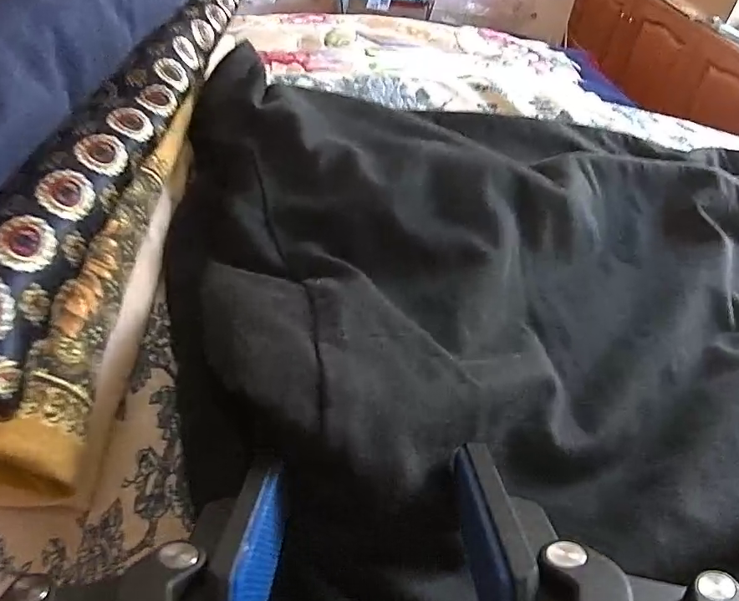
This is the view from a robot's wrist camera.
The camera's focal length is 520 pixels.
the surface at [619, 481] observed depth (inches) = 5.4
camera depth of the surface at [326, 34] (inches) = 42.1
depth of the surface at [150, 221] (inches) = 6.3
